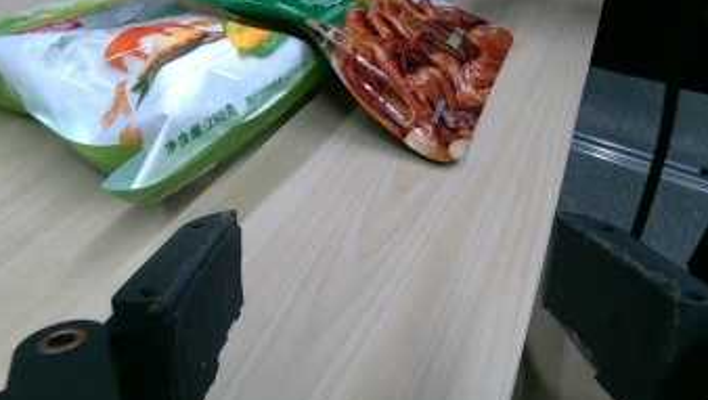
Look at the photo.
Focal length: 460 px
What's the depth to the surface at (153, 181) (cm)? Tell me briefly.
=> Depth: 17.0 cm.
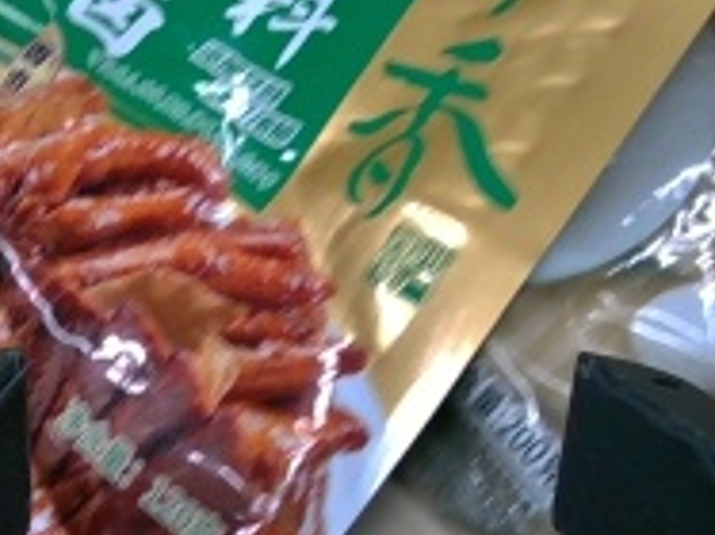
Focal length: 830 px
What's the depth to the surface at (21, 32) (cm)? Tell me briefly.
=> Depth: 20.8 cm.
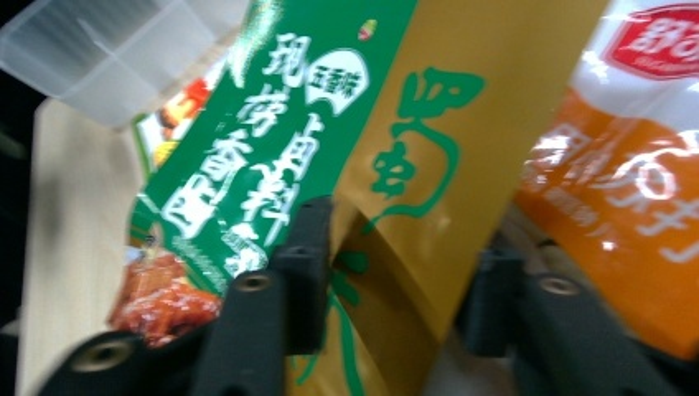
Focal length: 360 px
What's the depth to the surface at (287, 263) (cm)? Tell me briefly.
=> Depth: 7.2 cm.
